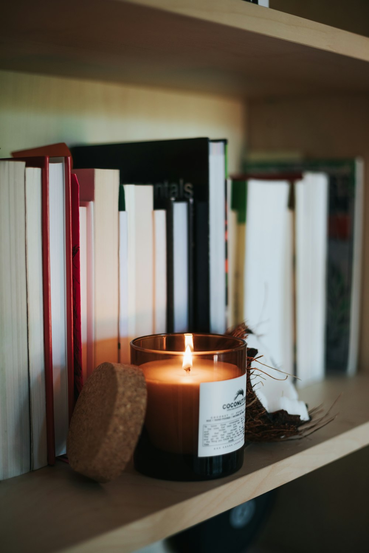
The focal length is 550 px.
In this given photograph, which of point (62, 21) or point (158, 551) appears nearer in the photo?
point (62, 21)

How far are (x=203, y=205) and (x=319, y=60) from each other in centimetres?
20

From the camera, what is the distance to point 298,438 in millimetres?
584

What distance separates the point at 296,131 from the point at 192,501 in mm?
692

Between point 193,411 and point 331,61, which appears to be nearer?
point 193,411

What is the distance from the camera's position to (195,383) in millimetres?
472

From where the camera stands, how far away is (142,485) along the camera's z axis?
478 millimetres

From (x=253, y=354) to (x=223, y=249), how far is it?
13 cm

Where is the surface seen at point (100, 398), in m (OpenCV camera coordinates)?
(-0.07, 0.10, 0.47)

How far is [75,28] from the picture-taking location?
0.47 meters

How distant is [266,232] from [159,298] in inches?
8.7

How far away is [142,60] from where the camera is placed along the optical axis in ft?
1.99

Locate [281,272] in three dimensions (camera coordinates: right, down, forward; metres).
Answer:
(0.14, -0.01, 0.80)

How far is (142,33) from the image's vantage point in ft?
1.57

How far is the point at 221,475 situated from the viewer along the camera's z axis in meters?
0.49

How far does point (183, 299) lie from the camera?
629mm

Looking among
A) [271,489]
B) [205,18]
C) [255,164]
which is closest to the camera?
[205,18]

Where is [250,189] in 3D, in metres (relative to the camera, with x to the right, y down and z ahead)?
(0.09, -0.12, 0.73)

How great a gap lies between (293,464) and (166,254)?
0.84 feet

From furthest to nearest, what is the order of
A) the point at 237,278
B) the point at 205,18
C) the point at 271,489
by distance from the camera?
the point at 237,278
the point at 271,489
the point at 205,18

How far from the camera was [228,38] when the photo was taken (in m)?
0.49

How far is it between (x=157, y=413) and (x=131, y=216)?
0.70ft

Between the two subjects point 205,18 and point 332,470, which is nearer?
point 205,18
